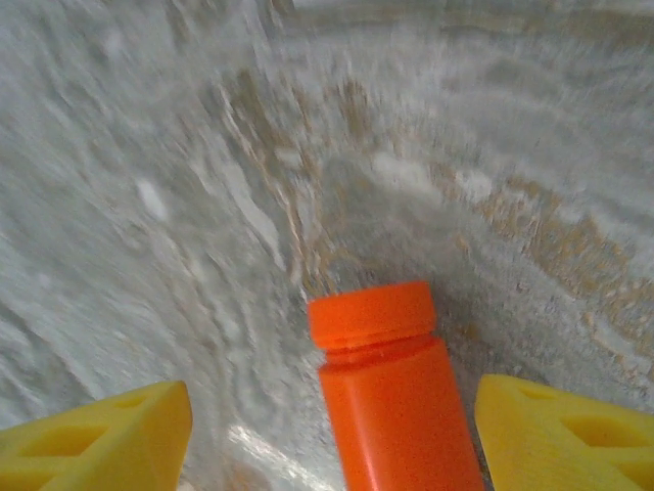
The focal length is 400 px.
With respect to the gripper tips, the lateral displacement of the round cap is 2 cm right.
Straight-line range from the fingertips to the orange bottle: 5 cm.
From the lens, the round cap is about 14 cm away.
